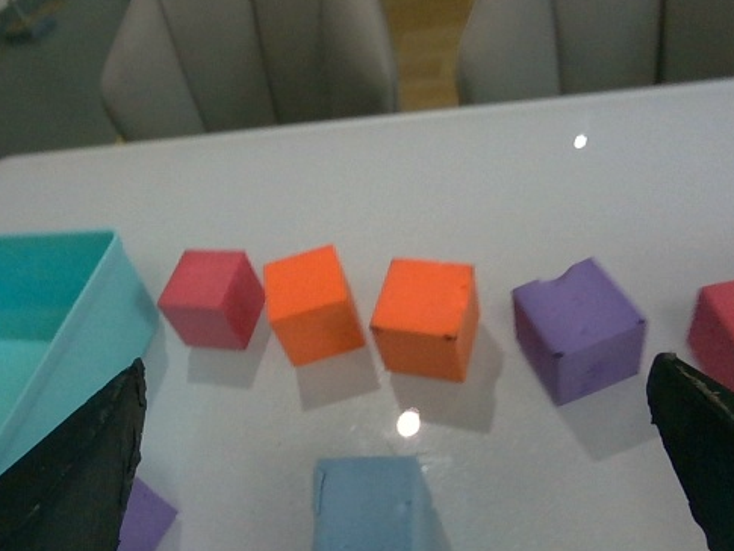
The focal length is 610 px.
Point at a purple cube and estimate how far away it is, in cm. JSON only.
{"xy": [581, 330], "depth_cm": 36.5}
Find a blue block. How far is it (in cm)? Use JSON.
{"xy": [373, 504], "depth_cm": 32.4}
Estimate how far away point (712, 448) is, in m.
0.084
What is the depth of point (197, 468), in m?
0.444
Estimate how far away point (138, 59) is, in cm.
93.4
